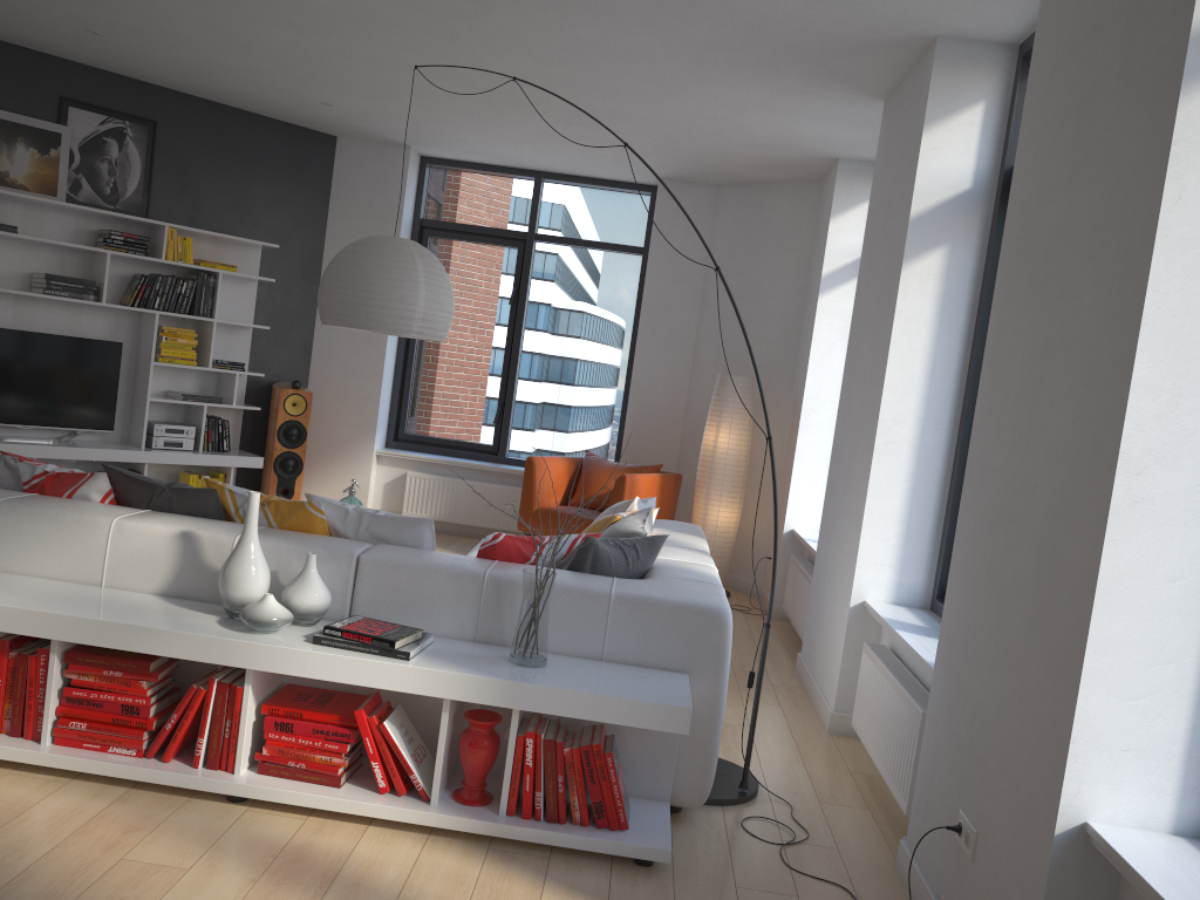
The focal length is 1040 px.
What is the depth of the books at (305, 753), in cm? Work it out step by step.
Edge pixels: (261, 753), (358, 755)
True size ≈ 29.9 cm
Size in pixels = √((358 - 261)² + (755 - 753)²) = 97 px
Depth = focal length · true size / size in pixels = 1040 · 29.9 / 97 = 320.6 cm
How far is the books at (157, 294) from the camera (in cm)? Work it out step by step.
Edge pixels: (159, 274), (154, 309)
True size ≈ 24.4 cm
Size in pixels = √((159 - 154)² + (309 - 274)²) = 35 px
Depth = focal length · true size / size in pixels = 1040 · 24.4 / 35 = 725.0 cm
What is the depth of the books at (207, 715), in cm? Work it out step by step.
Edge pixels: (227, 667), (193, 767)
True size ≈ 32.3 cm
Size in pixels = √((227 - 193)² + (767 - 667)²) = 106 px
Depth = focal length · true size / size in pixels = 1040 · 32.3 / 106 = 316.9 cm
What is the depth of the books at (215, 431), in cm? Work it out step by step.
Edge pixels: (214, 415), (214, 453)
True size ≈ 27.8 cm
Size in pixels = 453 - 415 = 38 px
Depth = focal length · true size / size in pixels = 1040 · 27.8 / 38 = 760.8 cm
